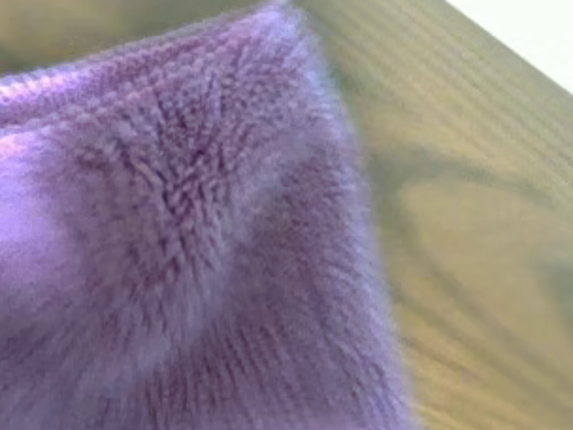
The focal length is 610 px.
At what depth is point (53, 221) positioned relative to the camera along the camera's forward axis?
0.555ft

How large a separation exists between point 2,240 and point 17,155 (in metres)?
0.025

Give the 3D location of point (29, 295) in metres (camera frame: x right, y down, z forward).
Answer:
(-0.071, 0.022, 0.162)

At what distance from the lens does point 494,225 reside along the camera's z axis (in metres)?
0.284

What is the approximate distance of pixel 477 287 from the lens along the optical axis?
0.895ft

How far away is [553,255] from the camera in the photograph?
300 mm

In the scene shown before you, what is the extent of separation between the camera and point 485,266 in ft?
0.910

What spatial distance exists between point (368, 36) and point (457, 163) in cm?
6.7

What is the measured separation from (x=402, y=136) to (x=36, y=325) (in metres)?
0.168

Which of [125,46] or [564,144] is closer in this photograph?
[125,46]

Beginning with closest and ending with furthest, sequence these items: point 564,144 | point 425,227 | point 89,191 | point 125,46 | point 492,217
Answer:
point 89,191 → point 125,46 → point 425,227 → point 492,217 → point 564,144

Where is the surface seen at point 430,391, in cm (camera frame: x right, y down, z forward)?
(5.8, 7.2, 25.2)

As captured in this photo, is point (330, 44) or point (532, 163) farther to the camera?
point (532, 163)

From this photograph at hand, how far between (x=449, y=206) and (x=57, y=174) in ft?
0.553

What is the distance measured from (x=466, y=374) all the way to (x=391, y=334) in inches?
1.68

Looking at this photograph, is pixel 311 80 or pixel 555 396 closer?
pixel 311 80

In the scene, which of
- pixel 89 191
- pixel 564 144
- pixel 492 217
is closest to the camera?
pixel 89 191

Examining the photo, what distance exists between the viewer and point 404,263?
10.04 inches

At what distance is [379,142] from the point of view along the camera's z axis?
0.259m

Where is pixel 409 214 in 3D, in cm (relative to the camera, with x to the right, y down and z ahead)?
(5.0, 0.0, 26.1)

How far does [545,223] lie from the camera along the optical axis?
301mm

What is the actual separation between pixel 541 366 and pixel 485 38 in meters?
0.153

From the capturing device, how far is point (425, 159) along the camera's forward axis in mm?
270
